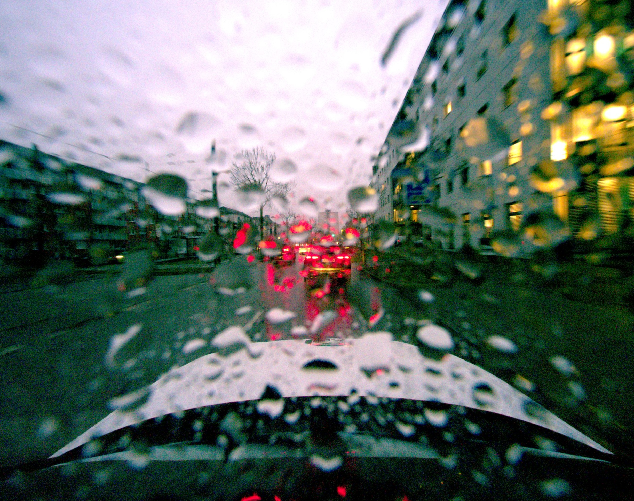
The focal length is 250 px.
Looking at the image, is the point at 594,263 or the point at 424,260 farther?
the point at 424,260

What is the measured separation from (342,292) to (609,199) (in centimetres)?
1401

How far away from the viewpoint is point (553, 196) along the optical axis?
39.0 ft

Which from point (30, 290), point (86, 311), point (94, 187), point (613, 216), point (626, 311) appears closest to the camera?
point (626, 311)

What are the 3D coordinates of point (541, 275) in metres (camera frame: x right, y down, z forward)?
(7.45, 0.83, 8.17)

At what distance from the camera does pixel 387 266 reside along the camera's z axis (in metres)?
13.6

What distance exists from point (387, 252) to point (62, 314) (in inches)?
913

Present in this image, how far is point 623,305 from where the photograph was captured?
15.7ft

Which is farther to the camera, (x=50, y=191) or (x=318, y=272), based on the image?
(x=50, y=191)

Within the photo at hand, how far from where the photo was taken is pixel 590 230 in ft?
38.9

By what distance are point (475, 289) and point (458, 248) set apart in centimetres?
1567

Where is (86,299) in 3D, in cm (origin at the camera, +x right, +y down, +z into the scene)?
(-681, 141, 758)

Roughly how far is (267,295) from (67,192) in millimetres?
51355

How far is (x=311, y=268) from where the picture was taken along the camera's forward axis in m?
9.06

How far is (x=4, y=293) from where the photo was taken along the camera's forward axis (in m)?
8.71

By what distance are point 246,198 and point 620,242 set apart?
2890cm

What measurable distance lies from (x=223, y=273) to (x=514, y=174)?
17394 mm

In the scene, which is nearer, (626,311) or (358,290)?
(626,311)

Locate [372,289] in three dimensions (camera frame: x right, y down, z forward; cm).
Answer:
(196, 133, 880)

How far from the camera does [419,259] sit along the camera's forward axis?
1453 cm

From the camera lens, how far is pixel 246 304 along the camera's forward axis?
662 centimetres

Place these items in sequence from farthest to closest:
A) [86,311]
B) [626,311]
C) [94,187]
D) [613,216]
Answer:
[94,187], [613,216], [86,311], [626,311]

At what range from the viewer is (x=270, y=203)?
28.6 metres
